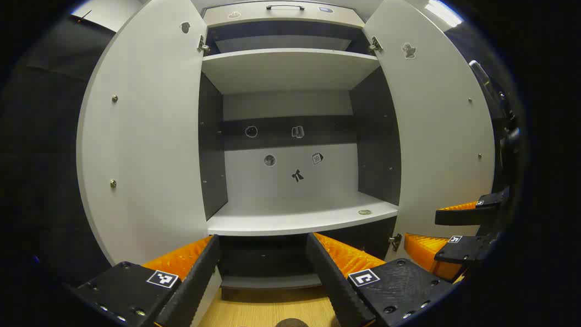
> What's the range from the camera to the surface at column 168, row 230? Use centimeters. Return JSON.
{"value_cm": 19}
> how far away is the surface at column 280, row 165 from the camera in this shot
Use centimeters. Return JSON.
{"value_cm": 59}
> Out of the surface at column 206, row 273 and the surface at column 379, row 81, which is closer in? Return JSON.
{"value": "surface at column 206, row 273"}
